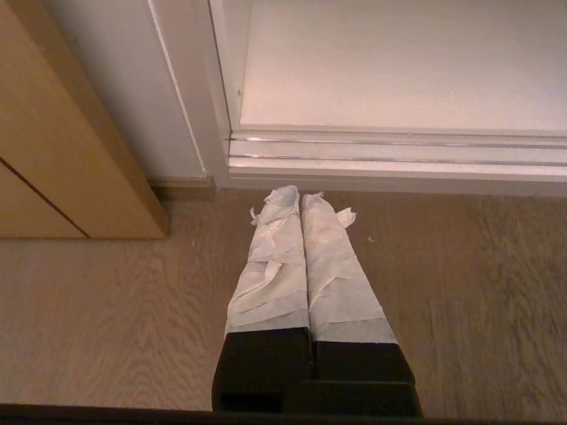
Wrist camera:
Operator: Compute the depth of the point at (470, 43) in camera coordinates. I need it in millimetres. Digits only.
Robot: 898
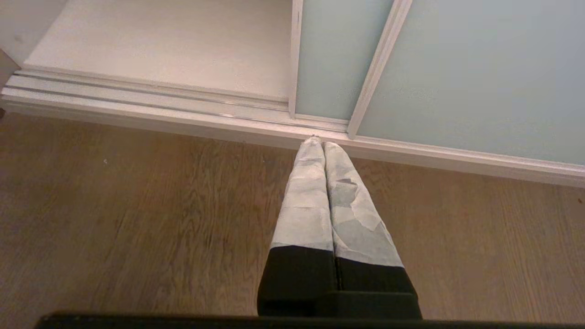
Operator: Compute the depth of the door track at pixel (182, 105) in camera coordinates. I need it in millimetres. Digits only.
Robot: 756
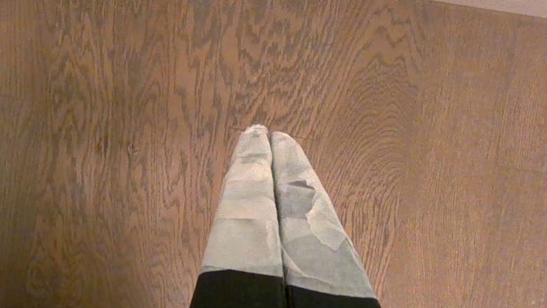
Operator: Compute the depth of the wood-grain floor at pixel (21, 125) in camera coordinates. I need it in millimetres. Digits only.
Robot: 516
